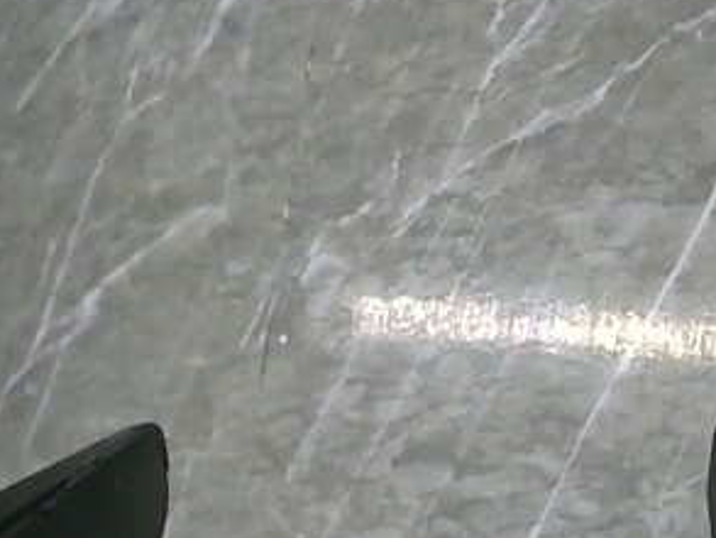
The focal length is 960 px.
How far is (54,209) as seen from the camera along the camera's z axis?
51.3cm

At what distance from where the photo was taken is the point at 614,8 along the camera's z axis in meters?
0.361

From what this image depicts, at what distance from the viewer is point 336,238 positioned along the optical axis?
41.2 centimetres

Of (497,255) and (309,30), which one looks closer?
(497,255)

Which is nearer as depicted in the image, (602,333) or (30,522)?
(30,522)

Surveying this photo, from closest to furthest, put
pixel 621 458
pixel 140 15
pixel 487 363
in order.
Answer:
pixel 621 458
pixel 487 363
pixel 140 15

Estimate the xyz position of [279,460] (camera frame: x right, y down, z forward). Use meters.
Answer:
(-0.032, 0.081, 0.406)

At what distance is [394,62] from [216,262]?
0.121m

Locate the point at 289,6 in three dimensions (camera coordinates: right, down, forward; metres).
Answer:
(-0.030, -0.119, 0.452)

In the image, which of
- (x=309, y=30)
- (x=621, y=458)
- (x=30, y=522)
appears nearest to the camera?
(x=30, y=522)

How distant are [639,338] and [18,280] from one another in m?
0.333

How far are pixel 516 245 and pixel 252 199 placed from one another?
0.133 meters

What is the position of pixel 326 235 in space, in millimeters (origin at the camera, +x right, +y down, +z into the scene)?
(-13, -14, 415)

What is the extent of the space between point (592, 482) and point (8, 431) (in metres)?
0.311

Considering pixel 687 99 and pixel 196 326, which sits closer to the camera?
pixel 687 99

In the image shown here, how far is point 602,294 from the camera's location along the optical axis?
1.120ft

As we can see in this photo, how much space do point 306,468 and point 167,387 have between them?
87mm

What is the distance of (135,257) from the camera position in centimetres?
47.5

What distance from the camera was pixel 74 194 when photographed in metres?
0.508

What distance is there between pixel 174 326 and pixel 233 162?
0.080 metres

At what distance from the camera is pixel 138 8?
20.00 inches

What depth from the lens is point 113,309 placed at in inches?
18.78

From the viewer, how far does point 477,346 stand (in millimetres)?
365
